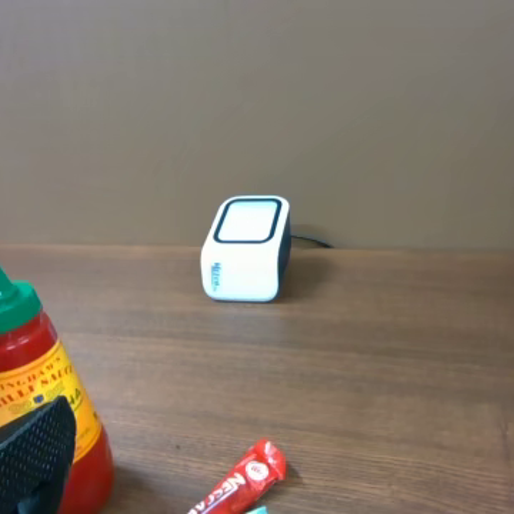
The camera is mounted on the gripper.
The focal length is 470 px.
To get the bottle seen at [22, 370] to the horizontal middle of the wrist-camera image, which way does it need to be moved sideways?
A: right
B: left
A
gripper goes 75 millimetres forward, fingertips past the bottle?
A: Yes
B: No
B
